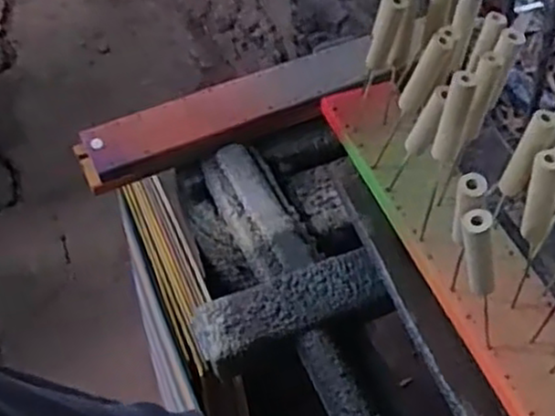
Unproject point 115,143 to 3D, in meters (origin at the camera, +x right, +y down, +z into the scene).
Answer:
(-0.218, -0.087, 0.978)

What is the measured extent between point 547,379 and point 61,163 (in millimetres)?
1895

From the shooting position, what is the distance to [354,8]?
1.89 meters

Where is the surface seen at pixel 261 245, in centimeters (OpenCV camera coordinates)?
(-1.9, 4.5, 86.6)

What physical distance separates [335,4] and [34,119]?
1.10 meters

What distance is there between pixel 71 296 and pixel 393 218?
1.28 m

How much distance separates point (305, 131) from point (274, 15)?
1.29 meters

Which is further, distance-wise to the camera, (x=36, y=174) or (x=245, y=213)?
(x=36, y=174)

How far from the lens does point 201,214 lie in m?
0.98

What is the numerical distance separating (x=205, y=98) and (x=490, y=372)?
576 millimetres

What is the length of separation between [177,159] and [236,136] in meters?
0.09

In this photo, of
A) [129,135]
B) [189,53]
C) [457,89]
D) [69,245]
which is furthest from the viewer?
[189,53]

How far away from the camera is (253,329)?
719 mm

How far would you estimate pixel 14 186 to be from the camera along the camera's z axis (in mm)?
2198

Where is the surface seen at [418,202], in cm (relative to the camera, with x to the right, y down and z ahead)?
(14.0, -0.5, 71.3)

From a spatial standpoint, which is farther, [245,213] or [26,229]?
[26,229]

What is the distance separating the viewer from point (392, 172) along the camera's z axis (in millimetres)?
748

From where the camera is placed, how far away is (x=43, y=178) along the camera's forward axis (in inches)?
87.04

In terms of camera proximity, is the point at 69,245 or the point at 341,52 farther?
the point at 69,245

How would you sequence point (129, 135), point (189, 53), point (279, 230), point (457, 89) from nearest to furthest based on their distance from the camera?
point (457, 89), point (279, 230), point (129, 135), point (189, 53)

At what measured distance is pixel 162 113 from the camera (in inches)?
39.18

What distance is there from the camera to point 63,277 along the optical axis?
187.8 cm

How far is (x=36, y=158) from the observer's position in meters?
2.27
